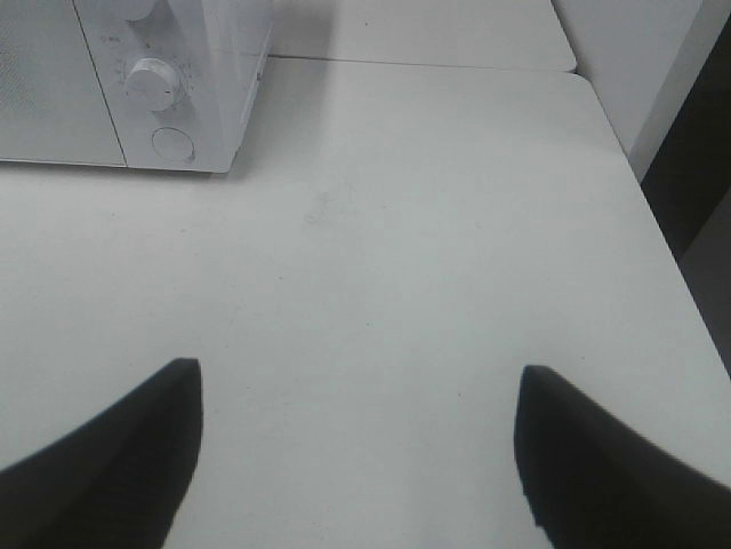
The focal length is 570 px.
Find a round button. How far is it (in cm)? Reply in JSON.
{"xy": [153, 86], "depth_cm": 44.4}
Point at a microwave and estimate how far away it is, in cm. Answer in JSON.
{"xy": [112, 82], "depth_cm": 46.1}
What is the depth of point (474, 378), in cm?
40.5
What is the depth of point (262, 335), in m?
0.422
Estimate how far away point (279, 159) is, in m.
0.563
